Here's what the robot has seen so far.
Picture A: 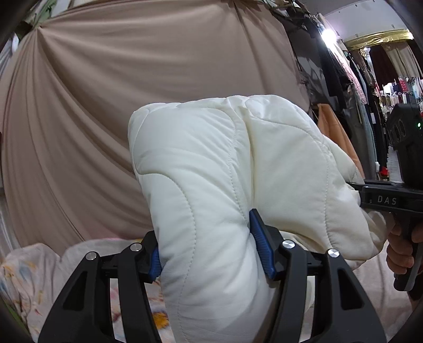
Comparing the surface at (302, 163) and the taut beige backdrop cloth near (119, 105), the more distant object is the taut beige backdrop cloth near (119, 105).
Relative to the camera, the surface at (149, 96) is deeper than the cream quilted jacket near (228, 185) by 13.7 inches.
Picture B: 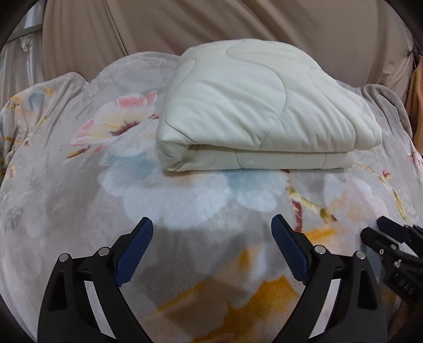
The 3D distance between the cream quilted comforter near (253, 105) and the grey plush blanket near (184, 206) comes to 4.2 inches.
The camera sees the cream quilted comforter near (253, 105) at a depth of 4.8 inches.
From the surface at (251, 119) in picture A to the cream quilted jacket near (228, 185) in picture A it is 2.9 inches.
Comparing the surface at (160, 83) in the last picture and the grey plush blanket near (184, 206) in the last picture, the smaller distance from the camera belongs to the grey plush blanket near (184, 206) in the last picture.
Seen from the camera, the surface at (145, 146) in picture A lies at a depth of 4.6 inches.
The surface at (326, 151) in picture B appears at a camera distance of 5.4 inches.
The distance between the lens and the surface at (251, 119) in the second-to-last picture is 5.8 inches.
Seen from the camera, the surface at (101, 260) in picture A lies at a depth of 2.6 inches.
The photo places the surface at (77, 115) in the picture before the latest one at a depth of 14.8 inches.
